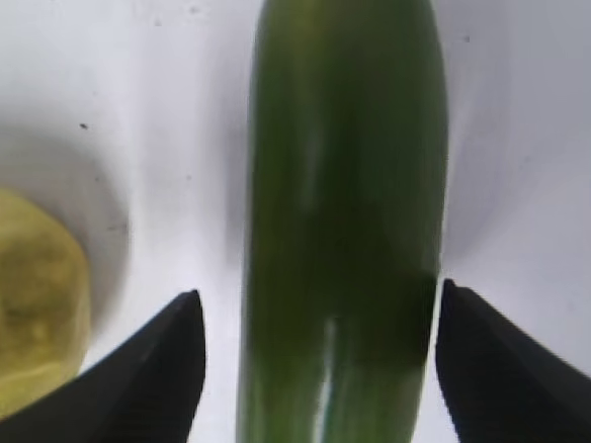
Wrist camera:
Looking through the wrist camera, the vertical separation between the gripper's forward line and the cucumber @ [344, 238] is 2.7 centimeters up.
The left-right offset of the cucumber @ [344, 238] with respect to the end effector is 0.5 centimeters right.
